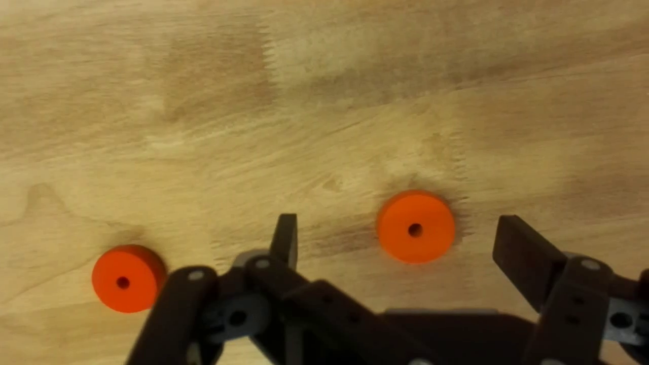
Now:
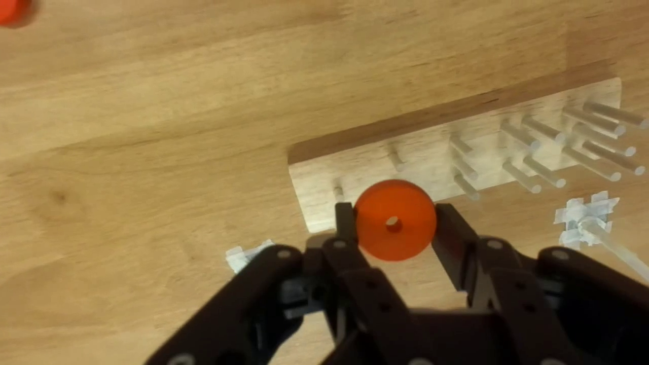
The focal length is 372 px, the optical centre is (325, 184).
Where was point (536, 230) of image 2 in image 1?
out of view
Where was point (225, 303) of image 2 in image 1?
on the gripper
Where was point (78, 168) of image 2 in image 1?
out of view
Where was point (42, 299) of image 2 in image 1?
out of view
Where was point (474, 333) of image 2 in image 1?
on the gripper
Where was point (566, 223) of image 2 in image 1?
out of view
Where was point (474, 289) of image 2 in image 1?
on the gripper
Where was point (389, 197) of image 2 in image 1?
moved
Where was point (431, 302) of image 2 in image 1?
out of view
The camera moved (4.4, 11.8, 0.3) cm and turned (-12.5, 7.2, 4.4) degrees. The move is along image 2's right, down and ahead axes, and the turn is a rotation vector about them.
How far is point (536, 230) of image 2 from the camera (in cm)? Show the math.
Match in image 1: out of view, so can't triangulate
Depth by eye ≈ 28.4 cm
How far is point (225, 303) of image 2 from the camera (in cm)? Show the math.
Match in image 1: it moves with the camera, so can't triangulate
Depth by eye ≈ 9.6 cm
